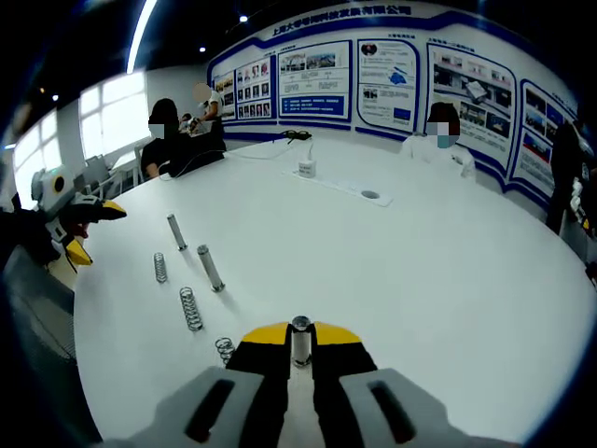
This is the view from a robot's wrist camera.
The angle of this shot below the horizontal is 33 degrees.
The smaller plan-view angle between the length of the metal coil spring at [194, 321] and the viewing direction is 34 degrees.
